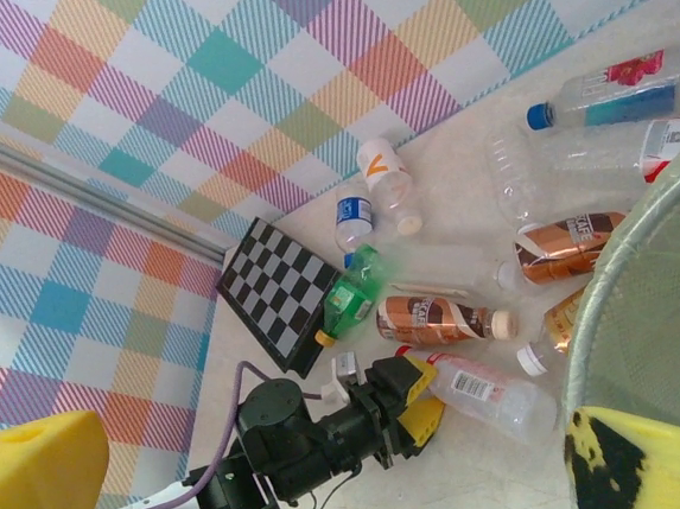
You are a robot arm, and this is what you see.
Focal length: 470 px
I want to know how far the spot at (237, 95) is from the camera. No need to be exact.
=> 30 in
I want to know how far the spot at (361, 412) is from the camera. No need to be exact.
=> 18 in
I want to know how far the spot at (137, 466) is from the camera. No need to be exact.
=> 34 in
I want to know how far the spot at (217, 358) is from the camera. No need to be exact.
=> 38 in
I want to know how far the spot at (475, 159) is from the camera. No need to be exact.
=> 27 in
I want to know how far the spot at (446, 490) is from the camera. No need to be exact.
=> 20 in
